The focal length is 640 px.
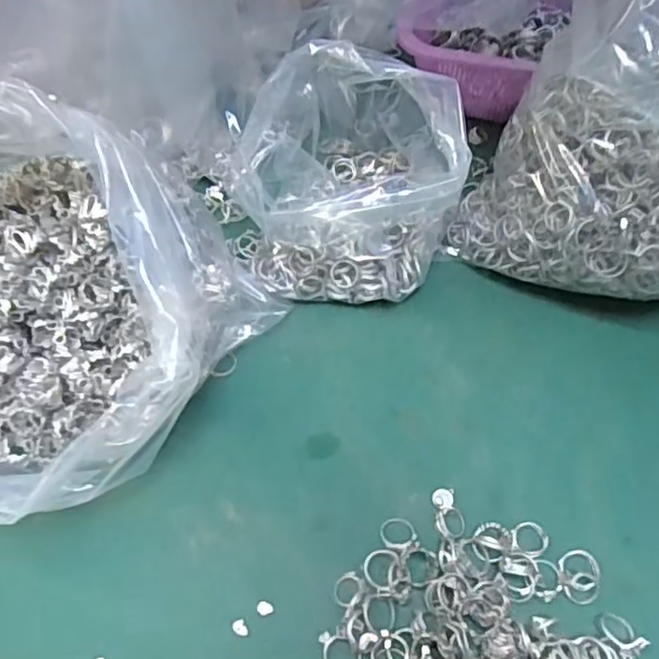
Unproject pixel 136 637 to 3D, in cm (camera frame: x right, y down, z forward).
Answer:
(-10.4, 16.5, 34.4)

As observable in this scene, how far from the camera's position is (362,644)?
13.23 inches

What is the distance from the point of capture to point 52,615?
347 millimetres

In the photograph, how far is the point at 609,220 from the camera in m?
0.39

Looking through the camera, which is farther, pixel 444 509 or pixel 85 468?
pixel 444 509

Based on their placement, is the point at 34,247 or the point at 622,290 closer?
the point at 34,247

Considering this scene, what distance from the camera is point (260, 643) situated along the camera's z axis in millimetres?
344

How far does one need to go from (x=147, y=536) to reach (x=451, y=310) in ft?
0.85

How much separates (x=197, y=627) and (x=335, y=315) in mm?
220

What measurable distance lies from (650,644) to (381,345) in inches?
9.30

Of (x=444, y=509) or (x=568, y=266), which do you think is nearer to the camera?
(x=444, y=509)

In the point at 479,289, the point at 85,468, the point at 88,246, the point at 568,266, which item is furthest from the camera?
the point at 479,289

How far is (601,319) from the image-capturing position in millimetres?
481

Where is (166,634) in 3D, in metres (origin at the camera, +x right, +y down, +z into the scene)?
(-0.088, 0.165, 0.346)

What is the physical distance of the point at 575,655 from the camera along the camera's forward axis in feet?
1.06

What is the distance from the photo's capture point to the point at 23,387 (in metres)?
0.35

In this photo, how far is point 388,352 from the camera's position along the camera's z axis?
454 mm

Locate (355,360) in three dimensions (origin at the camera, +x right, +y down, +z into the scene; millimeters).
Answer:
(18, 22, 447)

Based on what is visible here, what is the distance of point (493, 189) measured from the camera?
47.7cm

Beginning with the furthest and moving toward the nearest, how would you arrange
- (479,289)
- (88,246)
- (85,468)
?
1. (479,289)
2. (88,246)
3. (85,468)

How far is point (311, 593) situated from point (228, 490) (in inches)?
3.10

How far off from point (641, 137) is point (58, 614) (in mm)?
423

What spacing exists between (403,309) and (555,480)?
15.7 centimetres
